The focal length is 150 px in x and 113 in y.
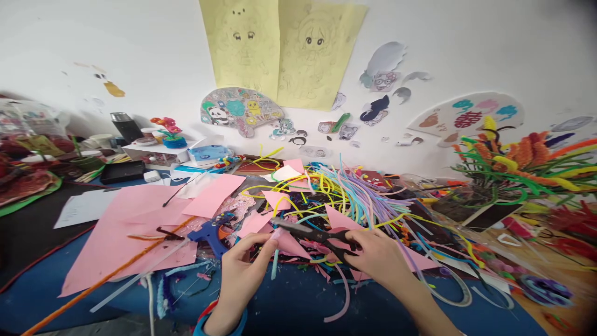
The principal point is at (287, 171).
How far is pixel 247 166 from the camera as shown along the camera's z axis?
0.633 meters

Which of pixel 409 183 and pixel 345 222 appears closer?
pixel 345 222

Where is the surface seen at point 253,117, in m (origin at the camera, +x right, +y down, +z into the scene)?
(-0.127, -0.270, 0.555)

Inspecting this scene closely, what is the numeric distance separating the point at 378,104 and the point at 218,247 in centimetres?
69.6

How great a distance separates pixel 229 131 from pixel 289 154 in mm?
286

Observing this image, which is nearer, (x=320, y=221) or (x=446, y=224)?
(x=320, y=221)

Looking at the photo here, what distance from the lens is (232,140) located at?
25.76 inches

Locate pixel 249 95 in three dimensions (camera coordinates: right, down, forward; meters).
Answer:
(-0.130, -0.342, 0.500)

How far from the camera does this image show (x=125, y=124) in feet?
1.979

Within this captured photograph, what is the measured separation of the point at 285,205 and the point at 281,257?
0.510 feet

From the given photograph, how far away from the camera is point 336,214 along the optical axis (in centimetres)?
40.1

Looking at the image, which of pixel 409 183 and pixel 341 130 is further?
pixel 409 183

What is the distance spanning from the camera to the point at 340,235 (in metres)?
0.264

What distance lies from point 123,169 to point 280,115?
670 millimetres

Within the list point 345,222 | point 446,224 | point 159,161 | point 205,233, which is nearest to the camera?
point 205,233

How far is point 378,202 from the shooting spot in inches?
17.28

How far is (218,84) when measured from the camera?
19.27 inches

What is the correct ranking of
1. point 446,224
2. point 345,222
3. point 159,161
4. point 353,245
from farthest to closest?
point 159,161 → point 446,224 → point 345,222 → point 353,245

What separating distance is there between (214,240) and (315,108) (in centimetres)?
58.7

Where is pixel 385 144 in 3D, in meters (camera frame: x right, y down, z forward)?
(0.396, -0.145, 0.597)

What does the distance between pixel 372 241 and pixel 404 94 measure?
0.571 metres

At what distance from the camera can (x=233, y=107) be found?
1.767 ft

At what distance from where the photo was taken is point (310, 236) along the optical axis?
0.781 feet
